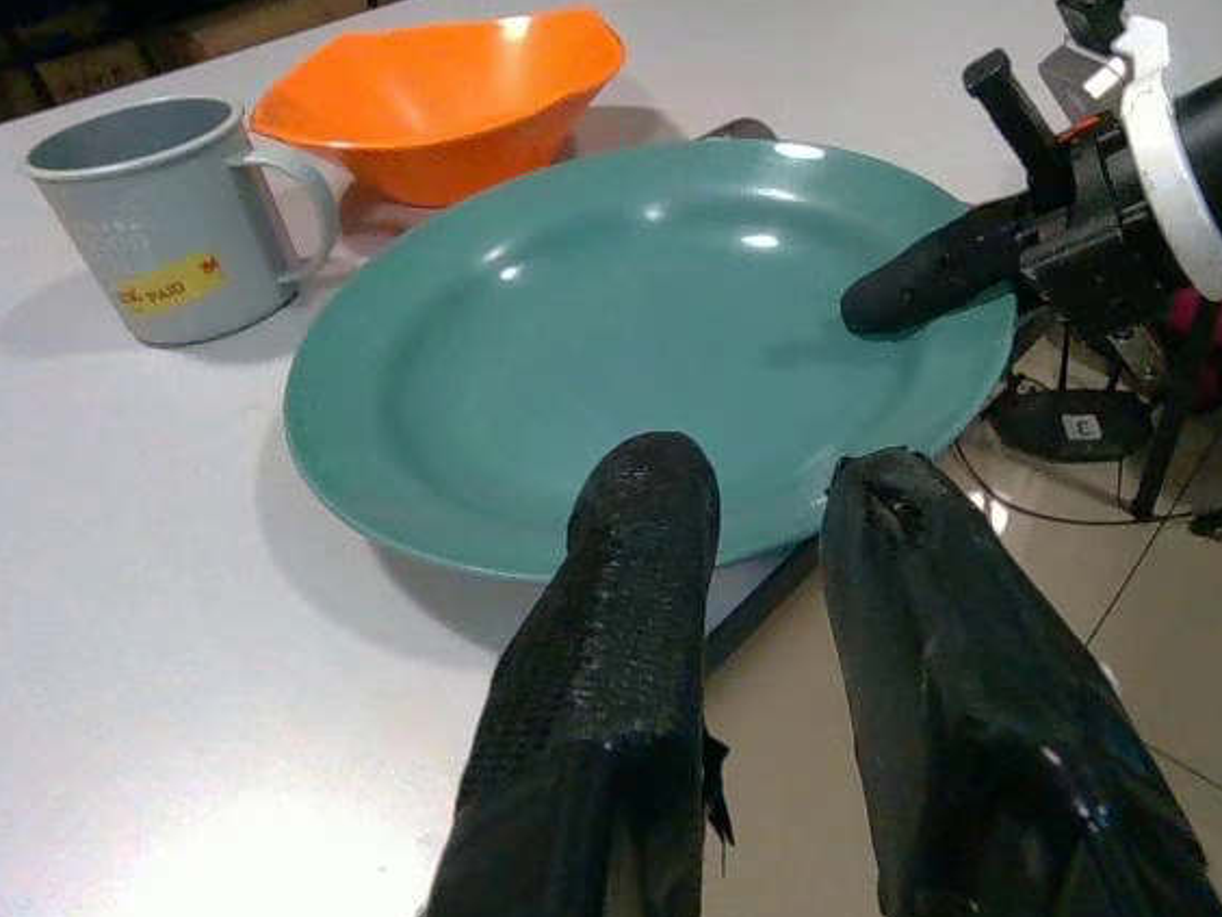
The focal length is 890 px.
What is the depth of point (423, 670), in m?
0.223
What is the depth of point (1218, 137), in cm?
22.1
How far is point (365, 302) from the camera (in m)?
0.304
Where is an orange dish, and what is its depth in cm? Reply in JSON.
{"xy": [440, 111], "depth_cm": 47.7}
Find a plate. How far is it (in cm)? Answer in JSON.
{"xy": [605, 300], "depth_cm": 32.4}
